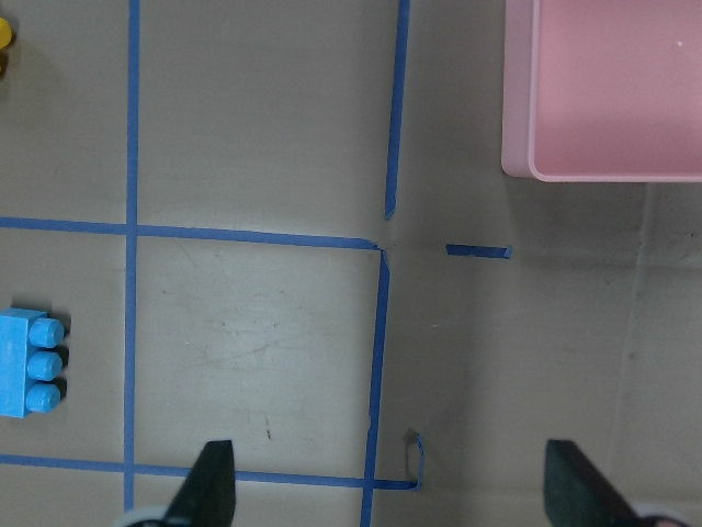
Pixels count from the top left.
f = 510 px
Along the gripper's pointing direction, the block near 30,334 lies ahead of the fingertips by 29.8 cm.
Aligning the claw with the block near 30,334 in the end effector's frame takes 31.0 cm left and 3.9 cm down.
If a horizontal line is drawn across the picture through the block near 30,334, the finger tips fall below it.
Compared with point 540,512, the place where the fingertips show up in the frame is higher.
